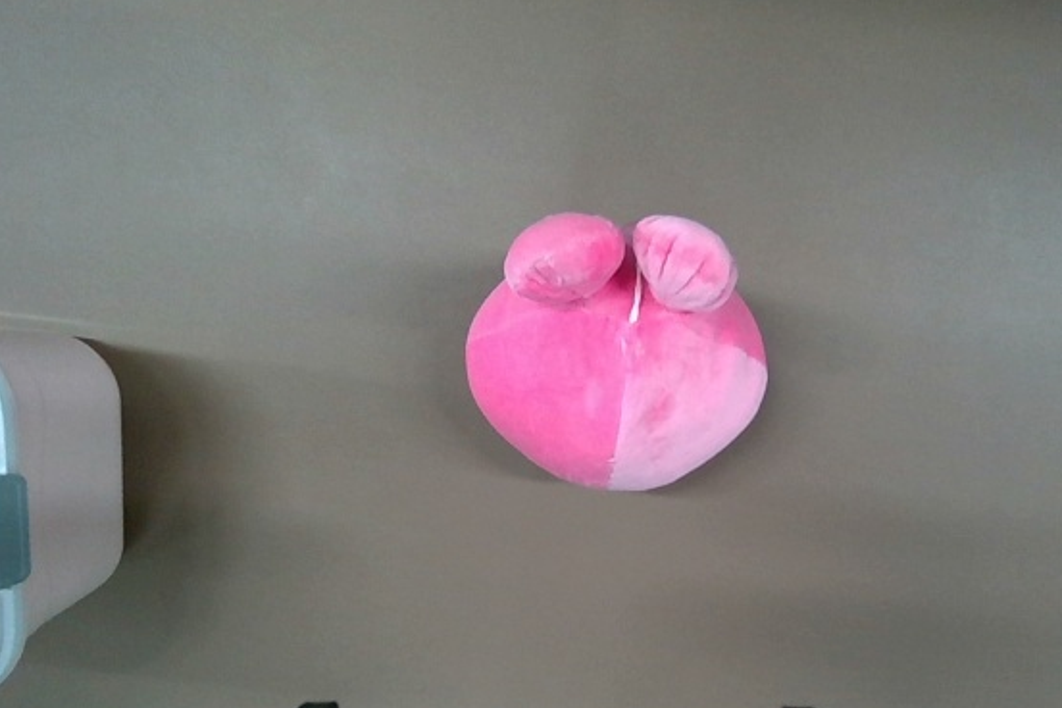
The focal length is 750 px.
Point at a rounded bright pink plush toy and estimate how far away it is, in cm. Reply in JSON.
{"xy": [620, 366], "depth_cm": 39.1}
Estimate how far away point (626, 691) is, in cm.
58.7
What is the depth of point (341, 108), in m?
0.504
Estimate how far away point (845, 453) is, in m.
0.549
